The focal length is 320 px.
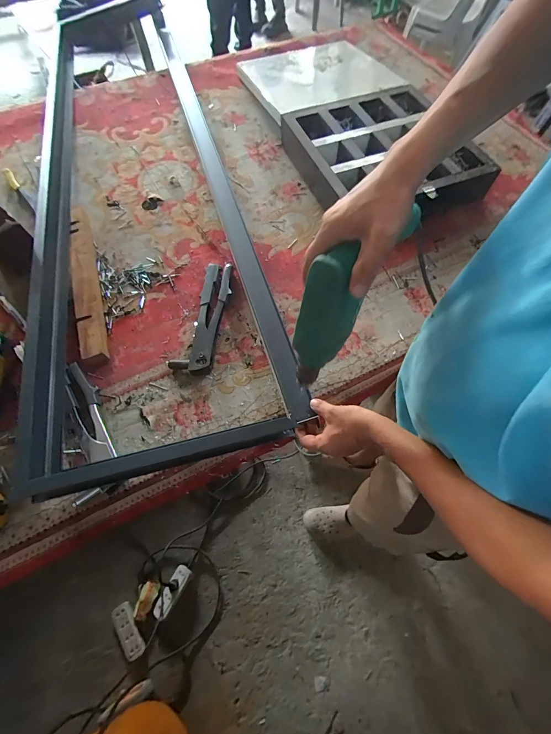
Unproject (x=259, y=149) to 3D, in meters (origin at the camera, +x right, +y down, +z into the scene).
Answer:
(-0.043, -0.595, 0.868)

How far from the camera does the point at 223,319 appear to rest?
62.8cm

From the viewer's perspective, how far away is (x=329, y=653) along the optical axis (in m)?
1.001

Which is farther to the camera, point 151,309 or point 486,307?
point 151,309

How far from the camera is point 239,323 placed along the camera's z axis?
633mm

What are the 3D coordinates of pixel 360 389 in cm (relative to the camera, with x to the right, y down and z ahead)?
(15.7, 4.2, 58.4)

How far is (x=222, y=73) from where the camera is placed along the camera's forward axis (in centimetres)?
97.8

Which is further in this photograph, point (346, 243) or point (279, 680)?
point (279, 680)

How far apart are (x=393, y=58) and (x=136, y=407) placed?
1.362 metres

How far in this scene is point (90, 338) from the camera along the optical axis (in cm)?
57.2

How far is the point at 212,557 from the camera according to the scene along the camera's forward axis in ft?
3.623

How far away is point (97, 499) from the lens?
1.599 ft

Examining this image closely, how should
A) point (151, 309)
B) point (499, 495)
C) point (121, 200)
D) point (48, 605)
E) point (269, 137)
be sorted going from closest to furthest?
point (499, 495)
point (151, 309)
point (121, 200)
point (269, 137)
point (48, 605)

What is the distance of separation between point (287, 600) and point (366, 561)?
297 mm

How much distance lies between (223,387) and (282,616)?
91.8cm

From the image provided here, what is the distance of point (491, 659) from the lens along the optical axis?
976mm

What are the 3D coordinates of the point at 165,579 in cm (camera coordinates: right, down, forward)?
(-36.2, 70.1, 105.0)

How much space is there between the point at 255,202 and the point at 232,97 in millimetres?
460

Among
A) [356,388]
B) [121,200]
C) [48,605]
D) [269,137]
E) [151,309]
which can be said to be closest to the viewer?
[356,388]

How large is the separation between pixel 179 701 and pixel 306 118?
1.630m

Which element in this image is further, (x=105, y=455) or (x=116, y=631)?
(x=116, y=631)

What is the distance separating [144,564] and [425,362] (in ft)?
3.728

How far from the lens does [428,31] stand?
5.887ft
